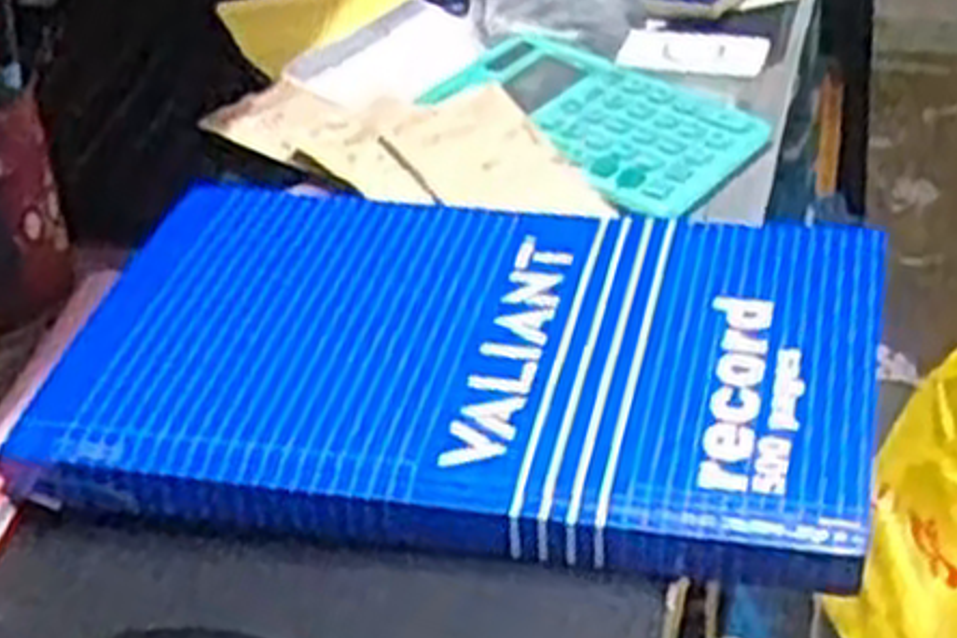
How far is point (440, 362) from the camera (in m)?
0.590
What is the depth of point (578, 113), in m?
0.777
